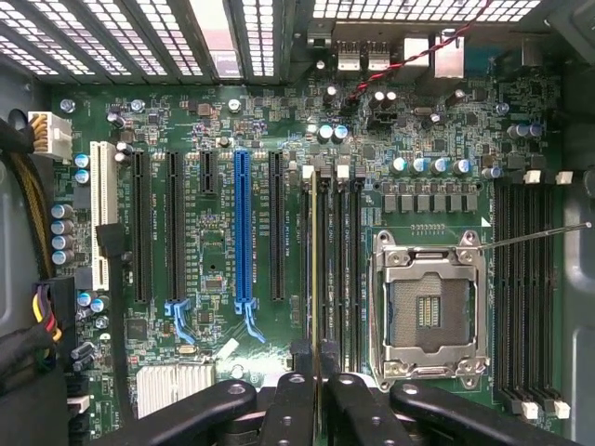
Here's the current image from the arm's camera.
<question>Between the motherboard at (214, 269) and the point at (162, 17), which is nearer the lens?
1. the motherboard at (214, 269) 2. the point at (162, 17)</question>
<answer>2.</answer>
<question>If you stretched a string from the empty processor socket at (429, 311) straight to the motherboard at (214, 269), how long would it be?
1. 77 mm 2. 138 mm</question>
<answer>2.</answer>
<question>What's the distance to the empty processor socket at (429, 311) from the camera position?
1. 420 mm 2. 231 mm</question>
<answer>2.</answer>
